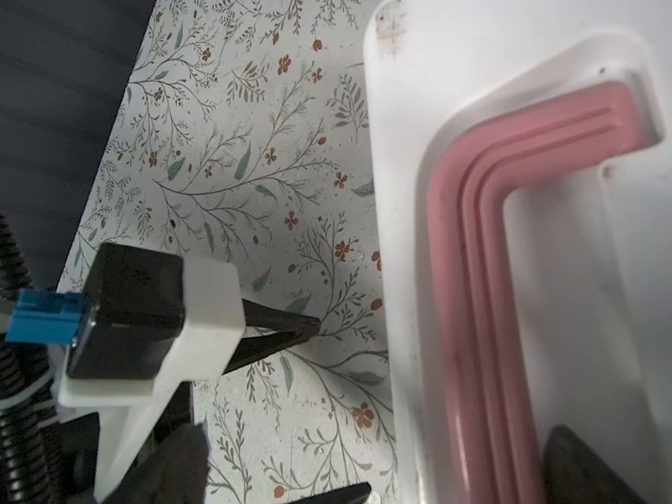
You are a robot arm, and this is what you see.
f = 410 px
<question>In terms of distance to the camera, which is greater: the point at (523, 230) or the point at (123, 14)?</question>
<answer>the point at (123, 14)</answer>
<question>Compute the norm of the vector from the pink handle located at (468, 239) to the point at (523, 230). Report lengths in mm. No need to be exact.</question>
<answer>17 mm</answer>
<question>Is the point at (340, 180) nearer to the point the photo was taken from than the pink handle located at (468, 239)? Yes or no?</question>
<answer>no</answer>
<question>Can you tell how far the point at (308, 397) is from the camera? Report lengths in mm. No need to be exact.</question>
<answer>304 mm</answer>
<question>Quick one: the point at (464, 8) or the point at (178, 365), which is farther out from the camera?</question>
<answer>the point at (178, 365)</answer>
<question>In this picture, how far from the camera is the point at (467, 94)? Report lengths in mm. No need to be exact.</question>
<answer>112 mm</answer>
